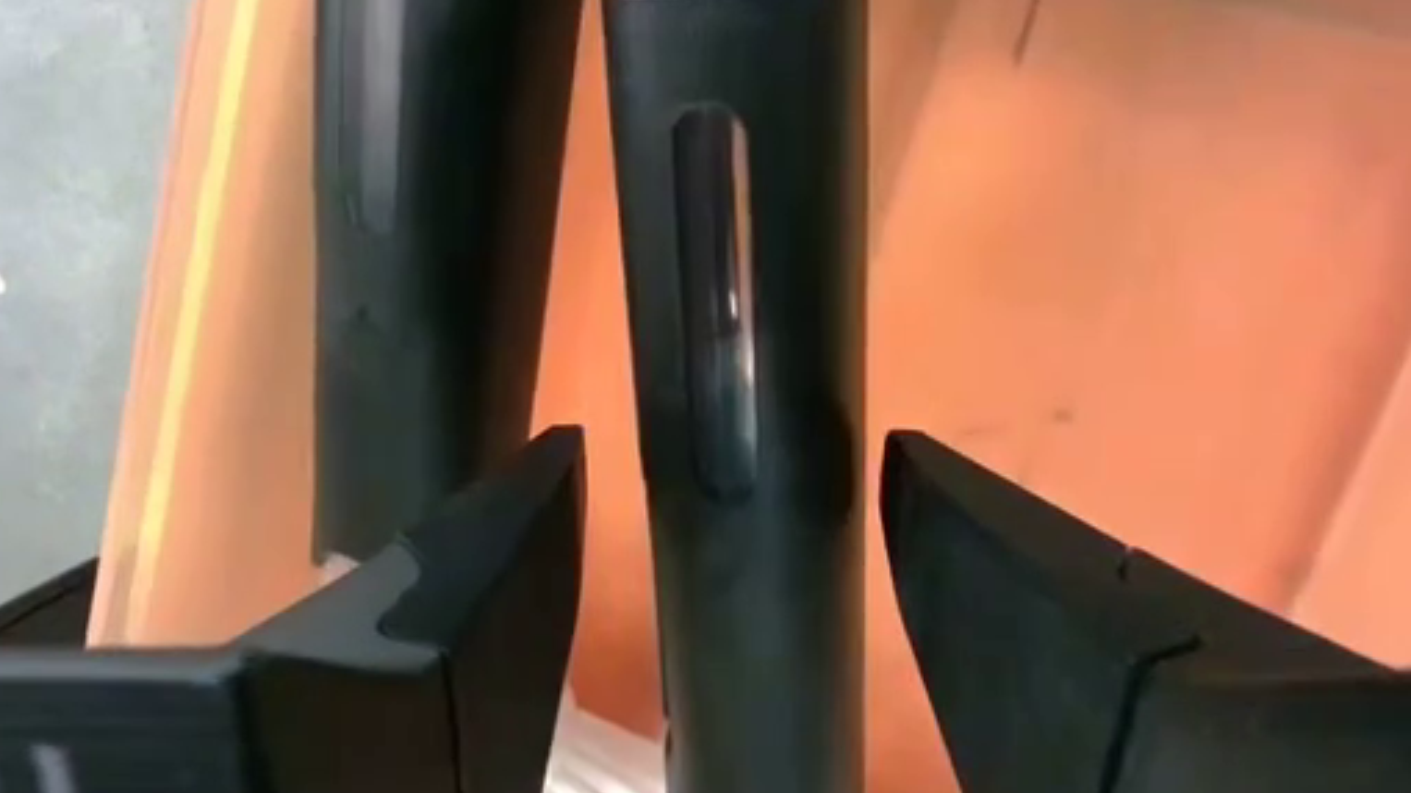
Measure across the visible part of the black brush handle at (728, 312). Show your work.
Physical span ≈ 2.5 cm
Edges: (629, 317), (862, 306)
Span in pixels = sqrt((862 - 629)^2 + (317 - 306)^2) = 233 px
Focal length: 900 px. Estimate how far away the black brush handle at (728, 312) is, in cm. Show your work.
Distance = focal length * physical span / span in pixels = 900 * 2.5 / 233 = 9.7 cm
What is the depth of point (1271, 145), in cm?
14.3
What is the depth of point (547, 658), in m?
0.08
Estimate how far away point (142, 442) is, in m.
0.13
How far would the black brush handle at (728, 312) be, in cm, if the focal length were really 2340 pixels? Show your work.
Distance = focal length * physical span / span in pixels = 2340 * 2.5 / 233 = 25.1 cm
